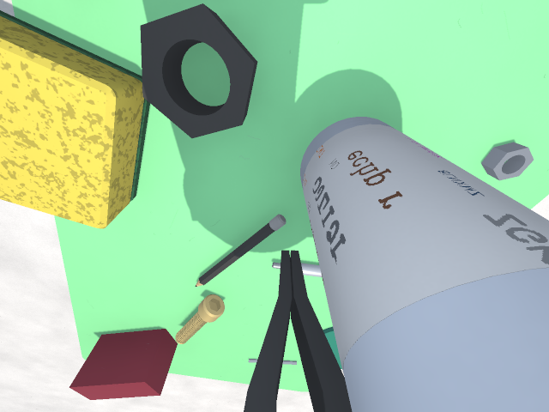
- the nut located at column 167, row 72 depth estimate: 0.086 meters.
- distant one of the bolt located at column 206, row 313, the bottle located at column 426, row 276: The bolt.
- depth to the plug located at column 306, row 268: 0.160 meters.
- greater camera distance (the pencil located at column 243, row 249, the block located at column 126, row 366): The block.
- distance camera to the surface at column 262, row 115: 0.110 meters.
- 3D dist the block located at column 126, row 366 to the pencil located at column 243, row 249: 0.156 meters.
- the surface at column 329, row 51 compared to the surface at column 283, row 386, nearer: The surface at column 329, row 51.
